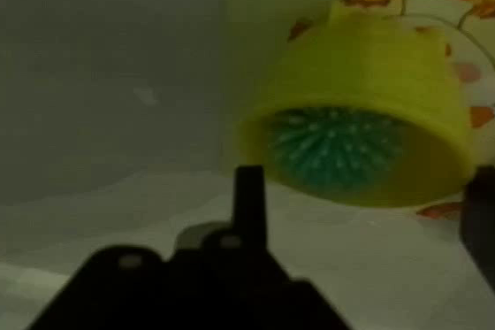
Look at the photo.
Edge to edge, how wide is the yellow vessel at x=365, y=70 in m? Use a full sentence. The span of the yellow vessel at x=365, y=70 from edge to edge is 0.05 meters.
In the actual world, the yellow vessel at x=365, y=70 is how far from the teal spiky ball at x=337, y=149 in m? Use a full sentence. Going straight from the yellow vessel at x=365, y=70 to the teal spiky ball at x=337, y=149 covers 0.03 meters.
